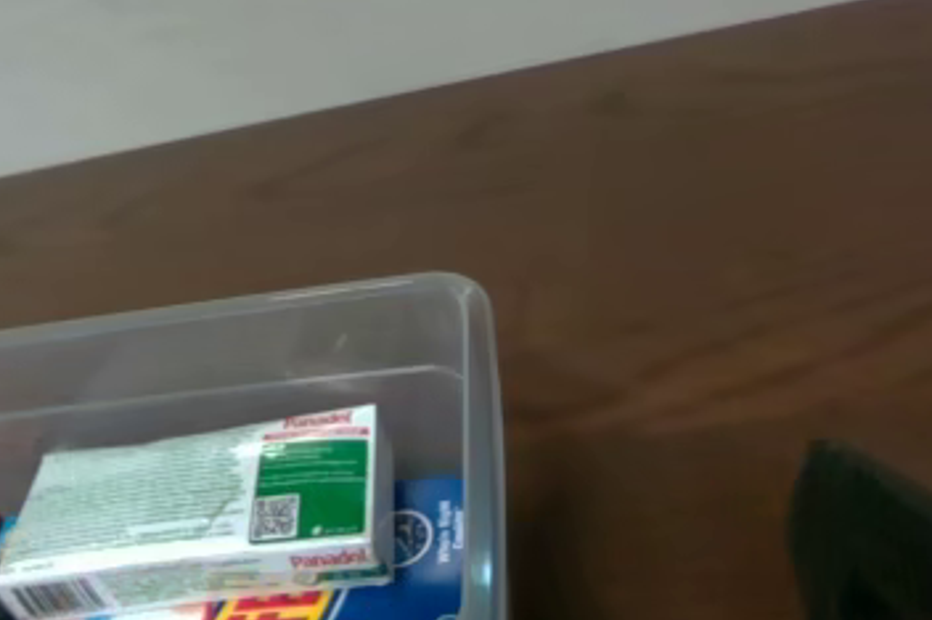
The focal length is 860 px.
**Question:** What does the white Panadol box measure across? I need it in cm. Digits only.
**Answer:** 4.9

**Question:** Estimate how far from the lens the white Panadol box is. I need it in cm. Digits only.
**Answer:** 24.9

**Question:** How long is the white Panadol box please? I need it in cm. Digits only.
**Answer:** 12.0

